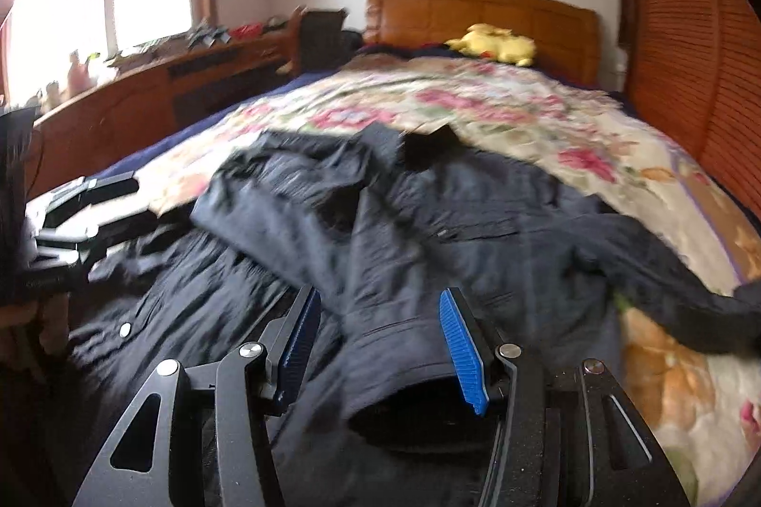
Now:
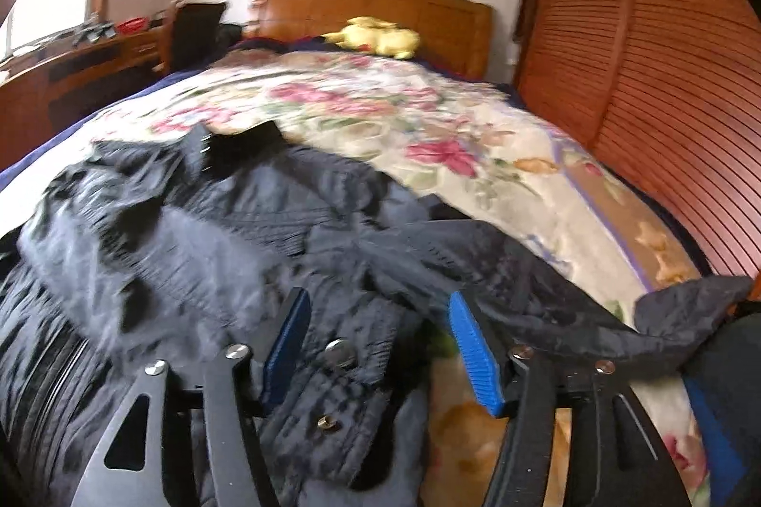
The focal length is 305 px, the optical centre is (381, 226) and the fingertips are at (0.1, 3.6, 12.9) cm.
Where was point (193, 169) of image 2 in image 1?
[387, 161]
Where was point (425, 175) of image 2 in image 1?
[579, 179]
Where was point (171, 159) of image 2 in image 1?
[362, 151]
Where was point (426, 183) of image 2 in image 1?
[583, 185]
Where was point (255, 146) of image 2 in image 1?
[442, 146]
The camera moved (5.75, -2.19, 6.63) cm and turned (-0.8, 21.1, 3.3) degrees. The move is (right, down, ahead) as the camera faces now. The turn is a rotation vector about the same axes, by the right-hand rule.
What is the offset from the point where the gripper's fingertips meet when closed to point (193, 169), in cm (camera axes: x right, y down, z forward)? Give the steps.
In image 1: (387, 161)
Lens distortion: too large to triangulate
Depth ≈ 24.8 cm
Right of the camera ≈ -18.0 cm
Down from the camera ≈ -5.5 cm
Offset = (right, down, depth) - fingertips = (-18.0, -5.5, 24.8) - (0.1, 3.6, 12.9) = (-18.1, -9.1, 11.9) cm
Would closing now pinch that exact spot? no
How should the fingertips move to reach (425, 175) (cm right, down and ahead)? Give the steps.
In image 1: (579, 179)
Lens distortion: too large to triangulate
Depth ≈ 32.4 cm
Right of the camera ≈ 4.8 cm
Down from the camera ≈ -5.5 cm
Offset = (right, down, depth) - fingertips = (4.8, -5.5, 32.4) - (0.1, 3.6, 12.9) = (4.7, -9.1, 19.5) cm
Would closing now pinch that exact spot? no
